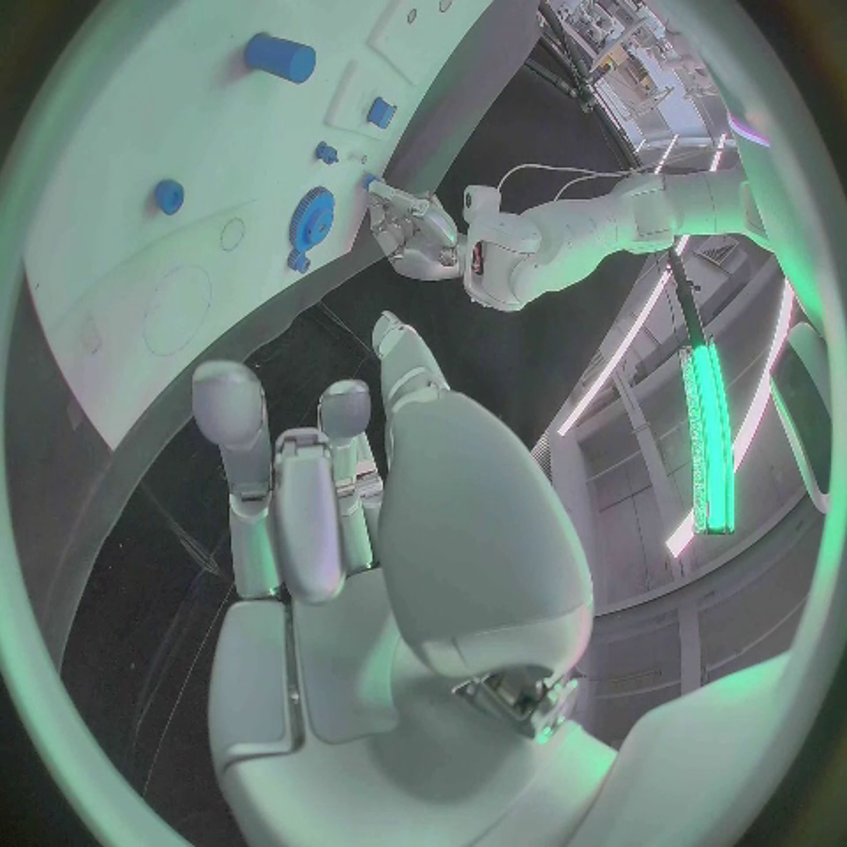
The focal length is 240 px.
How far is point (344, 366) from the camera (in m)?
0.812
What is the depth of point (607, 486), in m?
2.115
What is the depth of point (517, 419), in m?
1.263
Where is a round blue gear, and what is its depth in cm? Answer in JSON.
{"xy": [311, 216], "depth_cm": 19.0}
